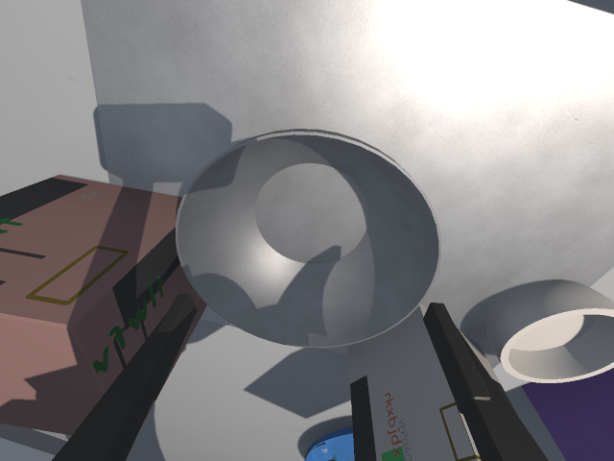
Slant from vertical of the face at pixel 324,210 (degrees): 90°
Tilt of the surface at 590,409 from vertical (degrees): 0°
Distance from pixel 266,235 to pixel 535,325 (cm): 17 cm
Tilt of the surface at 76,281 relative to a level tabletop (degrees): 90°
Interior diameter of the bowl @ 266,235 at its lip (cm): 12 cm
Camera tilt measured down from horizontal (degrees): 58°
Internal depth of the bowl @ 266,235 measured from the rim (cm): 5 cm
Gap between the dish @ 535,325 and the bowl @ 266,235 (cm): 9 cm
